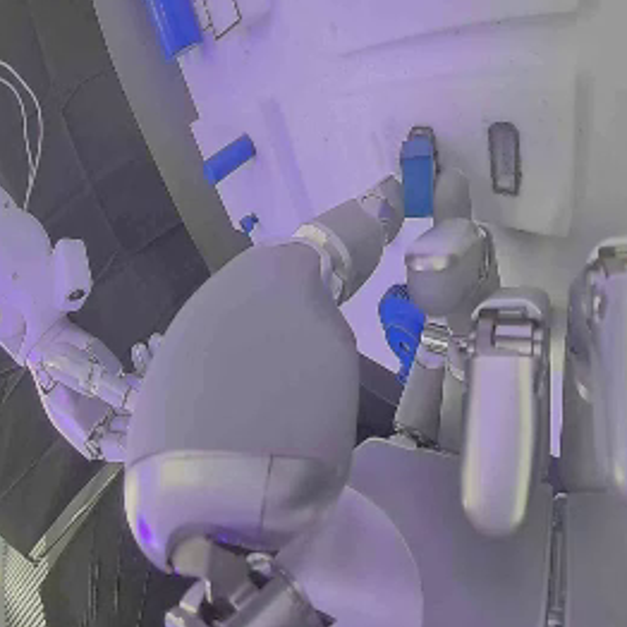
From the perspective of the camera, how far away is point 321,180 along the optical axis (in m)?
0.21

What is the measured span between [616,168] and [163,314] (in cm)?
133.0

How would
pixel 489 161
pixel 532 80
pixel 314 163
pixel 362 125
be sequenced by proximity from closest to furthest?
pixel 532 80 < pixel 489 161 < pixel 362 125 < pixel 314 163

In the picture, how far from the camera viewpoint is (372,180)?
0.17 meters

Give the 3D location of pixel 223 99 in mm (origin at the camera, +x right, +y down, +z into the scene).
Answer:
(-81, -140, 245)

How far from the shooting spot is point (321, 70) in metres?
0.15

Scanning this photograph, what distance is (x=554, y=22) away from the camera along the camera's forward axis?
0.06 metres

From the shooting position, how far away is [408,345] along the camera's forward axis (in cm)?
20.8

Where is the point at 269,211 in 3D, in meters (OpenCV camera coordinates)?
(-0.038, -0.068, 0.267)

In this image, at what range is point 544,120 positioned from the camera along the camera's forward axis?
7.9 centimetres

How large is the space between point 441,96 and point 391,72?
0.094 ft

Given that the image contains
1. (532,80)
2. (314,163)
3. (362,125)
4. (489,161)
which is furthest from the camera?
(314,163)

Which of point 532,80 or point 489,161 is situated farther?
point 489,161

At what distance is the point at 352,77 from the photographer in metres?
0.14

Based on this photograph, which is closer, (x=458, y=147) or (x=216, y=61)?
(x=458, y=147)

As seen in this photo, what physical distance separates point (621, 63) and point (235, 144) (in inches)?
8.89

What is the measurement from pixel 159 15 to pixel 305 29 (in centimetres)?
14.4

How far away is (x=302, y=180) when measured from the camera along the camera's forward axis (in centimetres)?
22.4

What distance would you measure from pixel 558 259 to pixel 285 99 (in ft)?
0.56

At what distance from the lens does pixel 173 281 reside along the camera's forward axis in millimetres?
1212

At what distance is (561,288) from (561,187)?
46 mm

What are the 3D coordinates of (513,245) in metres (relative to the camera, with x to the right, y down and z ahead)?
(0.089, -0.023, 0.124)

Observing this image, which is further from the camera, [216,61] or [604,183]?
[216,61]
